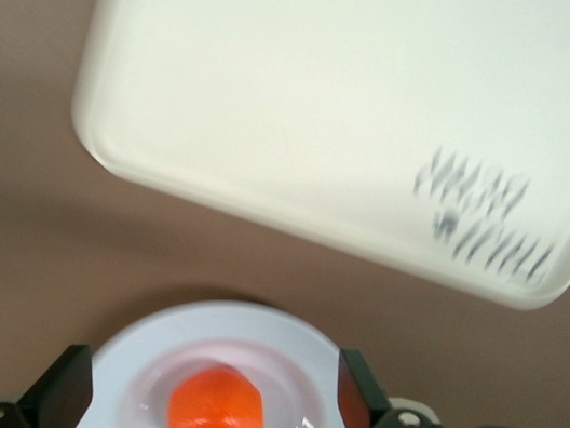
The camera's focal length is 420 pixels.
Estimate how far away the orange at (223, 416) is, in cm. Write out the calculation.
True span ≈ 6.6 cm
Edge pixels: (167, 416), (262, 416)
Apparent span = 262 − 167 = 95 px
Distance = focal length × true span / apparent span = 420 × 6.6 / 95 = 29.2 cm
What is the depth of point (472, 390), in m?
0.340
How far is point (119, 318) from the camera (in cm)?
31.1
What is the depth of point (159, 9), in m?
0.258
